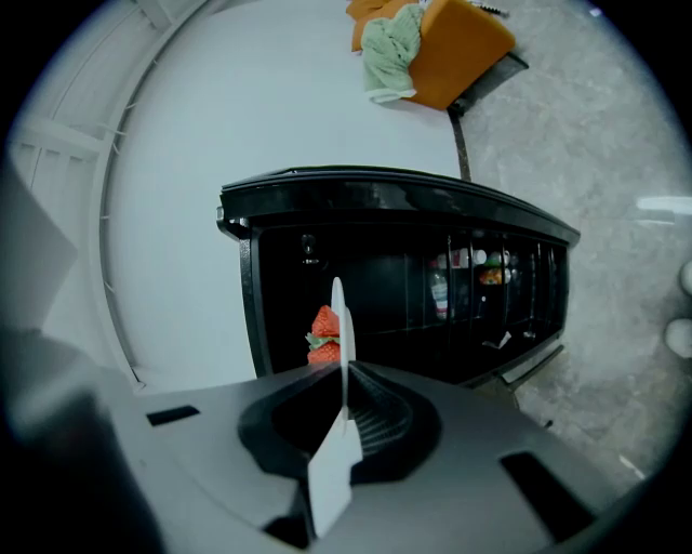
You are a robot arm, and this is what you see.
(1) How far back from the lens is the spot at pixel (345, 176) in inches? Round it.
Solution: 7 in
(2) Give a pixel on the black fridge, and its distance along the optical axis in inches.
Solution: (433, 287), 22 in
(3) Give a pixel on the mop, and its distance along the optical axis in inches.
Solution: no mop in view
